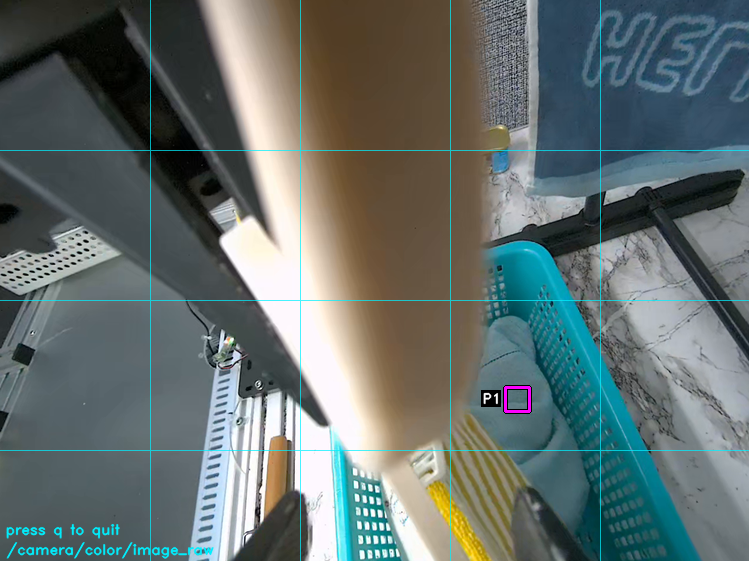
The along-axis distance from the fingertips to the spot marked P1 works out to 262mm.
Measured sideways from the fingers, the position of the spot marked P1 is 112mm to the right.
